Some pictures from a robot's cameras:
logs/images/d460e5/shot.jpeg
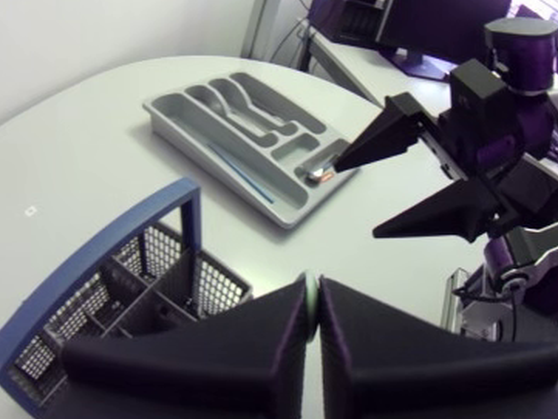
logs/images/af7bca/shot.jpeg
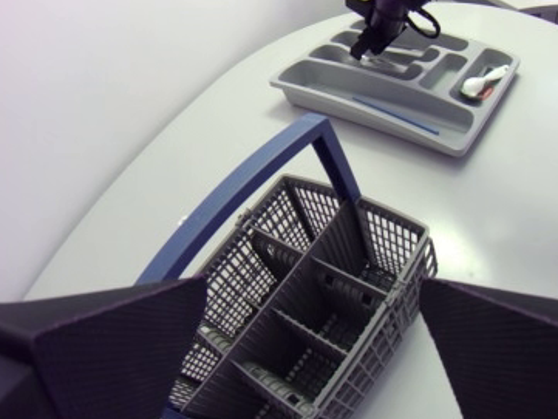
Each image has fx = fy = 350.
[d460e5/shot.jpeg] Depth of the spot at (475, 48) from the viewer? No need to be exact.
126 cm
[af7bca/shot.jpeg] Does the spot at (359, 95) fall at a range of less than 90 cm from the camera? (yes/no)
yes
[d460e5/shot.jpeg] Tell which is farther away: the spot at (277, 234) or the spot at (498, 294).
the spot at (277, 234)
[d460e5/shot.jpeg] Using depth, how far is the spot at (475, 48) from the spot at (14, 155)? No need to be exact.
167 cm
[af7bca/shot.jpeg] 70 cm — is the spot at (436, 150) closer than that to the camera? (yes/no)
yes
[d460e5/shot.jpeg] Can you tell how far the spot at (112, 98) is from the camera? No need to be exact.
67 cm
